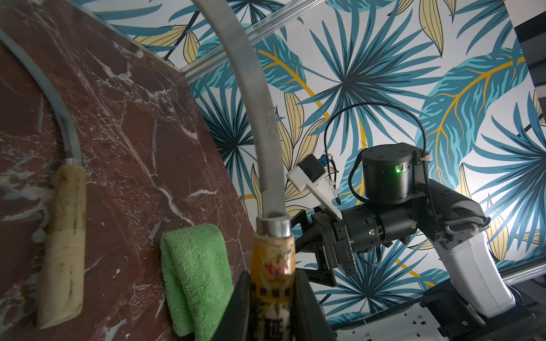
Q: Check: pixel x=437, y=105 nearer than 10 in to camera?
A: no
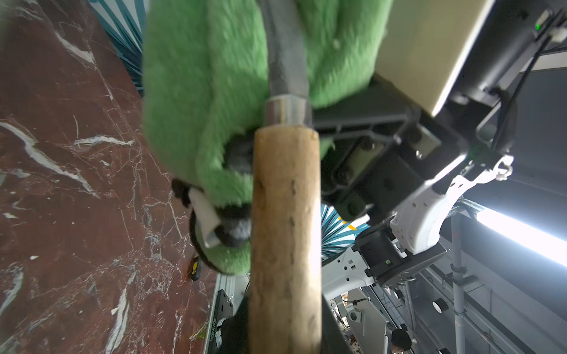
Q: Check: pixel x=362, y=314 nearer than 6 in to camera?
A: yes
